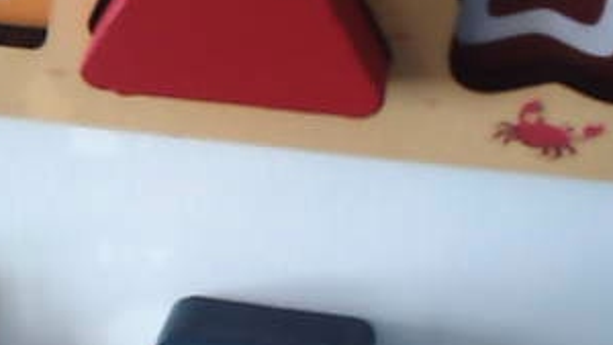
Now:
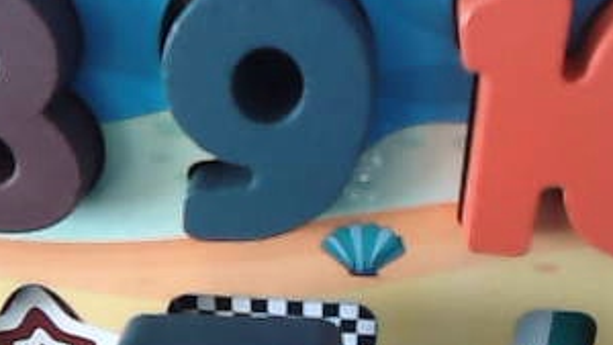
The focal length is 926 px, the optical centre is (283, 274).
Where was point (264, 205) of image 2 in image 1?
out of view
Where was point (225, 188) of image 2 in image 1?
out of view
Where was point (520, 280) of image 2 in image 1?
out of view
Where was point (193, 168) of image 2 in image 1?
out of view
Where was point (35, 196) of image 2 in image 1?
out of view
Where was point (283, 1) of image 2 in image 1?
out of view
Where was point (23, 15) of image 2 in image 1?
out of view
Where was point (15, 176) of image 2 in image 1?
out of view
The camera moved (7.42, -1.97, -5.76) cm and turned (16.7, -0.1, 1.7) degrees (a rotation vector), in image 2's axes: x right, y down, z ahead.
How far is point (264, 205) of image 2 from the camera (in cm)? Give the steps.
In image 1: out of view, so can't triangulate
Depth ≈ 13.3 cm
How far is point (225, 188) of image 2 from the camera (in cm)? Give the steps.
In image 1: out of view, so can't triangulate
Depth ≈ 13.3 cm
